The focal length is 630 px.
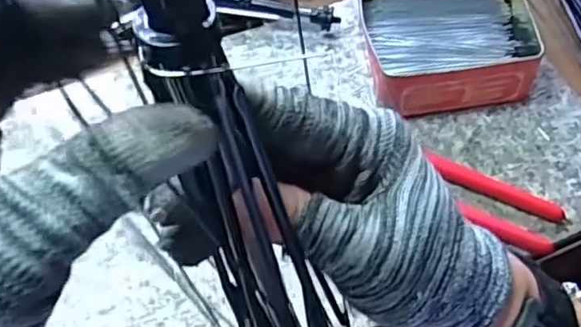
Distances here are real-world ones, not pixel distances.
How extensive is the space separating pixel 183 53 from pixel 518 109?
35.4cm

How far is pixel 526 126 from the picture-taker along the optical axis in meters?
0.440

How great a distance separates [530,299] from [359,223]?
0.291ft

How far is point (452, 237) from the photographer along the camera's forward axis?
0.224m

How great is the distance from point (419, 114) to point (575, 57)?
0.160 metres

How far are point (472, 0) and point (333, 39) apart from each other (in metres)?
0.115

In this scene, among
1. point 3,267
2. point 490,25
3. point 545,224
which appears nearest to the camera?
point 3,267

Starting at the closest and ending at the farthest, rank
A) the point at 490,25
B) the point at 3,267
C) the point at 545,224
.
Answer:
the point at 3,267 → the point at 545,224 → the point at 490,25

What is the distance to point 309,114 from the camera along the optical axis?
20.5 centimetres

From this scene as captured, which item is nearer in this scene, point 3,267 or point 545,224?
point 3,267

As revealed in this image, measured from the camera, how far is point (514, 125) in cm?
44.0

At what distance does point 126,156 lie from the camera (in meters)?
0.151

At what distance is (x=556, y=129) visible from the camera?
1.430ft

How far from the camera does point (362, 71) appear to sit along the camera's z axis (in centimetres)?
47.5

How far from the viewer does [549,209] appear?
0.394m

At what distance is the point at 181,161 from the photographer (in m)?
0.155

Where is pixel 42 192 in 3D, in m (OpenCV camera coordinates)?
(-0.054, 0.006, 0.148)

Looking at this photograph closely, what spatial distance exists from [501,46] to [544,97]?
51 mm

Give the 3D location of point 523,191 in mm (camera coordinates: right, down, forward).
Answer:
(159, 19, 410)

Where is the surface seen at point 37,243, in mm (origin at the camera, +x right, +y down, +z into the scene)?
(-54, 17, 145)

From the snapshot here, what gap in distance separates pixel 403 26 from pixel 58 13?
1.078 ft
